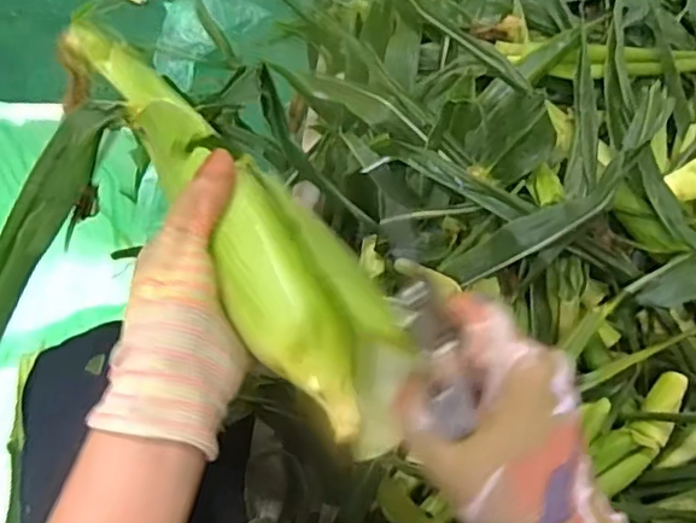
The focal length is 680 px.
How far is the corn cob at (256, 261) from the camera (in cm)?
37.8
